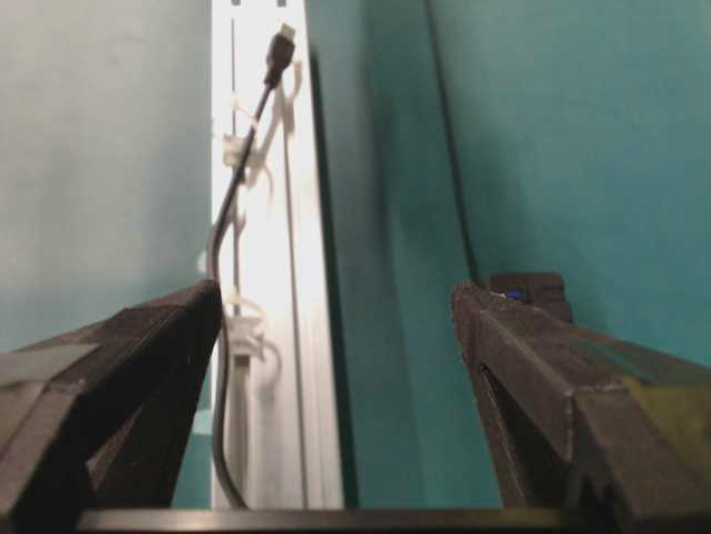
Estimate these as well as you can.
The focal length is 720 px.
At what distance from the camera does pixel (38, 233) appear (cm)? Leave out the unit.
41.7
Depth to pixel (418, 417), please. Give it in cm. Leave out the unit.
37.8
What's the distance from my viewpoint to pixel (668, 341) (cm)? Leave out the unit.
41.5
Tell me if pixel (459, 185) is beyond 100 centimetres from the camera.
No
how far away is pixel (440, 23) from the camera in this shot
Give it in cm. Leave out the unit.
51.9
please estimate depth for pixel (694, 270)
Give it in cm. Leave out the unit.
44.0
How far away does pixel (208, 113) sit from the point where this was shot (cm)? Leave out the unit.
46.7
